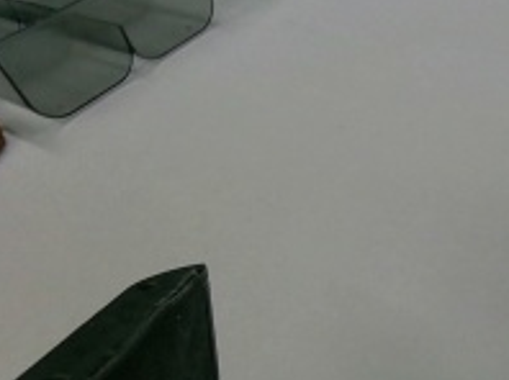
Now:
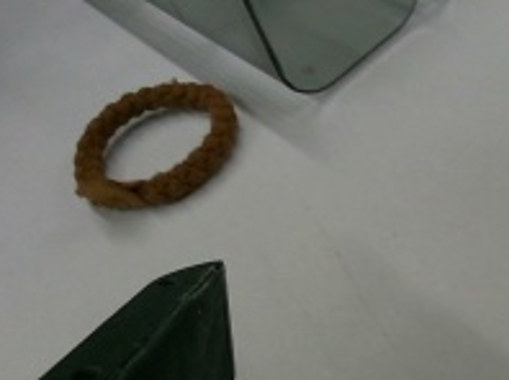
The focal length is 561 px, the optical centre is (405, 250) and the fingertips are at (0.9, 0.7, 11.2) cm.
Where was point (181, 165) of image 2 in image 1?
out of view
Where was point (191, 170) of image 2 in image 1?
out of view
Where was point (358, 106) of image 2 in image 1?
[91, 125]
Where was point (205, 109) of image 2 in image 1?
out of view
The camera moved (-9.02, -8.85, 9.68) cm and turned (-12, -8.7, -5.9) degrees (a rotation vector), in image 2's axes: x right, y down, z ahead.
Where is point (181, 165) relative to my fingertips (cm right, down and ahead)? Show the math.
Same point in image 1: out of view, so can't triangulate
Depth ≈ 16.5 cm
Right of the camera = (x - centre x) * depth / focal length = (181 - 405) * 16.5 / 561 = -6.6 cm
Down from the camera = (y - centre y) * depth / focal length = (165 - 250) * 16.5 / 561 = -2.5 cm
From the fingertips = (right, down, depth) - fingertips = (-6.6, -2.5, 16.5) - (0.9, 0.7, 11.2) = (-7.5, -3.2, 5.3) cm
Between the fingers? no
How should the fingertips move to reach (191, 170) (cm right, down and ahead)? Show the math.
Same point in image 1: out of view, so can't triangulate
Depth ≈ 16.5 cm
Right of the camera = (x - centre x) * depth / focal length = (191 - 405) * 16.5 / 561 = -6.3 cm
Down from the camera = (y - centre y) * depth / focal length = (170 - 250) * 16.5 / 561 = -2.4 cm
From the fingertips = (right, down, depth) - fingertips = (-6.3, -2.4, 16.5) - (0.9, 0.7, 11.2) = (-7.2, -3.1, 5.3) cm
Between the fingers? no
